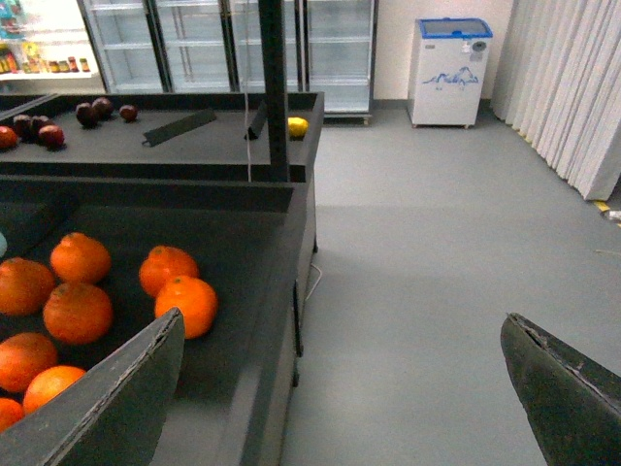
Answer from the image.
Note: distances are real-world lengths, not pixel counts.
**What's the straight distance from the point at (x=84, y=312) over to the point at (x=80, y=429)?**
60.1 centimeters

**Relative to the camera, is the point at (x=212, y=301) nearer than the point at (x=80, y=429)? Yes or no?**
No

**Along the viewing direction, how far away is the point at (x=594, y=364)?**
7.7 centimeters

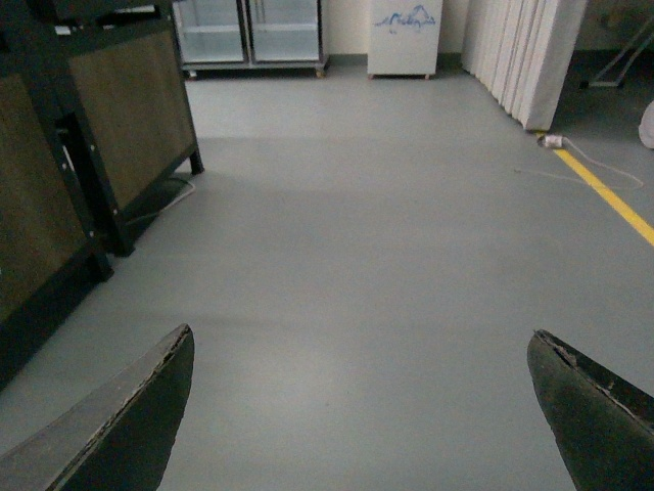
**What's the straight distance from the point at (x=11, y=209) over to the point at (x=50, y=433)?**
105.0 centimeters

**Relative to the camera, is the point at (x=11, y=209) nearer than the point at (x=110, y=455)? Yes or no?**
No

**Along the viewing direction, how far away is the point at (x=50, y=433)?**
6.4 centimeters

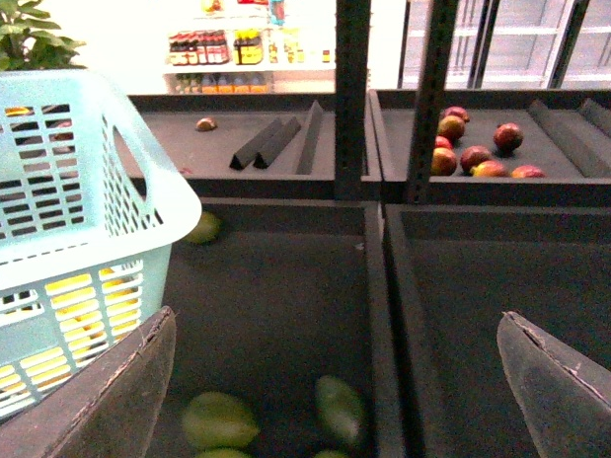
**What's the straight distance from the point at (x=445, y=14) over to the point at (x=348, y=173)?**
31.7 centimeters

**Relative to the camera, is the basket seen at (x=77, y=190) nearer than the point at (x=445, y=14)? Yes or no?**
Yes

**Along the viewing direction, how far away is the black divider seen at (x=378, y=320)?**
57.8 centimeters

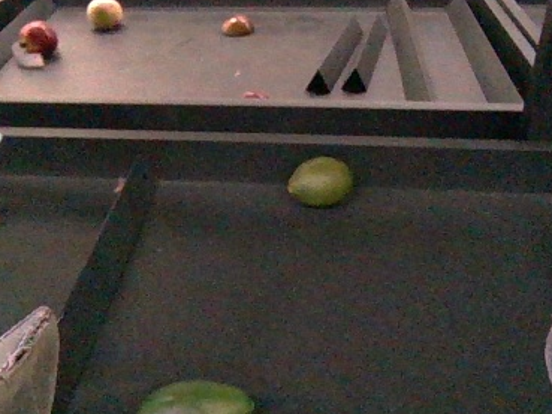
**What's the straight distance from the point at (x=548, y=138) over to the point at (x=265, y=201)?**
41.2 centimeters

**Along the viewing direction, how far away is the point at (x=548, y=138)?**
85.8 centimeters

